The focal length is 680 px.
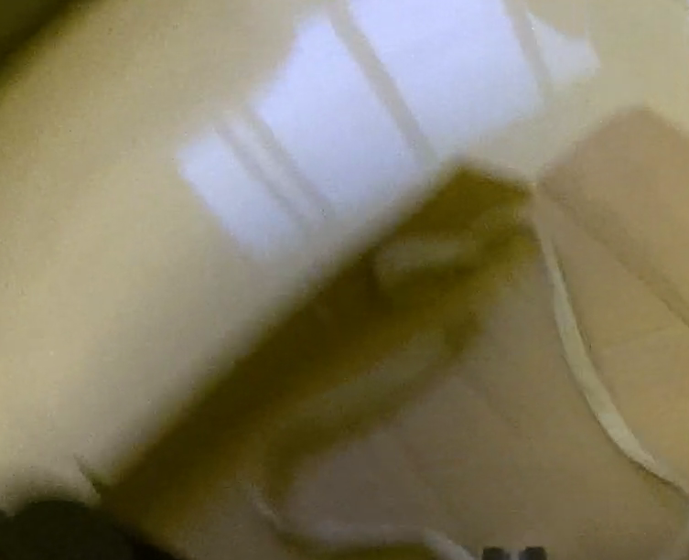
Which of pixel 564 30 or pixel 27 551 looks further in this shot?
pixel 564 30

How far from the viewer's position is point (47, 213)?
60.6 cm

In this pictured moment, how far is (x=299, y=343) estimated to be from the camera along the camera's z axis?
32.0 centimetres

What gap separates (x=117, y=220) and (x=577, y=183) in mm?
358

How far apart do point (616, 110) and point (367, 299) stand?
0.159 metres

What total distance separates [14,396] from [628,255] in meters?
0.436

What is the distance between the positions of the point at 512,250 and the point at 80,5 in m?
1.033

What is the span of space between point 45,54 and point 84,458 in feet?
2.694

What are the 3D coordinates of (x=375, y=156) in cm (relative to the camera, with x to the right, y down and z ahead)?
(1.6, -7.1, 39.2)

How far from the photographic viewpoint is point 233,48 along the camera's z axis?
0.580 metres

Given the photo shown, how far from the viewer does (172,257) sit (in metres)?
0.443

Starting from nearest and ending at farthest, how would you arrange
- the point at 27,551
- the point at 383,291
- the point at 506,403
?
the point at 27,551, the point at 506,403, the point at 383,291

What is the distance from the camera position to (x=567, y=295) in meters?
0.271

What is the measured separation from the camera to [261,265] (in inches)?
15.36

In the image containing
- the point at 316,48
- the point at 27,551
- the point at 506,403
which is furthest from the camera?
the point at 316,48

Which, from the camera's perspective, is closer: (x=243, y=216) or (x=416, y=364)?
(x=416, y=364)

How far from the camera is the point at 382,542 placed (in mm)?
258

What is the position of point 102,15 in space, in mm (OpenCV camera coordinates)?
(-372, -393, 912)

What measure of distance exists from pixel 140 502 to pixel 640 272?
266 mm

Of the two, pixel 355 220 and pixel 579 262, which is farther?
pixel 355 220

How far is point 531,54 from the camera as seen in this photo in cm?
38.0

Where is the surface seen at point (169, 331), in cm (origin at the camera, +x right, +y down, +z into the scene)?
(-10.6, 2.8, 40.4)

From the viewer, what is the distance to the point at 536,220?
0.297 metres
